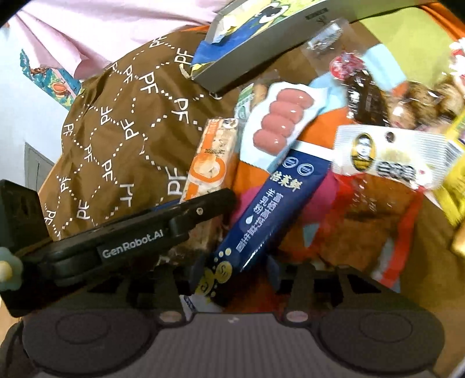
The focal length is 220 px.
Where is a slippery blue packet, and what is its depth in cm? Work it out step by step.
Pixel: (293, 184)
Endpoints: (246, 208), (283, 236)
Size in the image = sqrt((283 - 246)**2 + (236 - 208)**2) = 46 px
True size ~ 3.4 cm
Depth = focal length * true size / size in the image = 220 * 3.4 / 46 = 16.3 cm
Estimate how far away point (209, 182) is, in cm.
17.6
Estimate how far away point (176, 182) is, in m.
0.221
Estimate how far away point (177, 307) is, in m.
0.060
